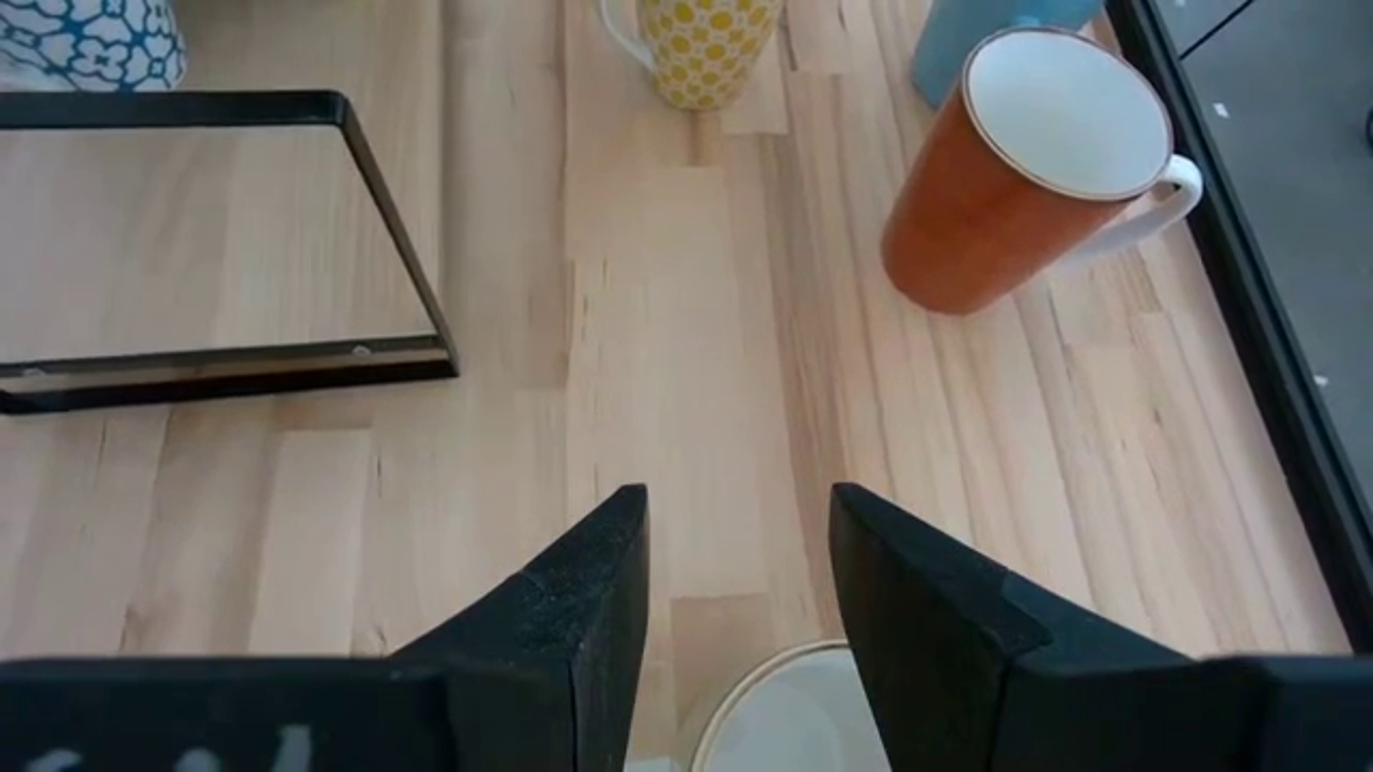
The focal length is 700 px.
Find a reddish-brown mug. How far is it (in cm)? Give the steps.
Location: (1045, 151)
Opposite edges: (968, 61), (1059, 256)
Size in pixels = √((1059 - 968)² + (256 - 61)²) = 215 px
Physical size ≈ 9.6 cm
Distance from the camera = focal length × physical size / size in pixels = 700 × 9.6 / 215 = 31.3 cm
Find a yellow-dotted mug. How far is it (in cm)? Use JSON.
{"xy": [698, 50], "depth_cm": 37.1}
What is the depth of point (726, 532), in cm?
33.2
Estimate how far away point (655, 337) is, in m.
0.365
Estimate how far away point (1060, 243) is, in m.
0.312
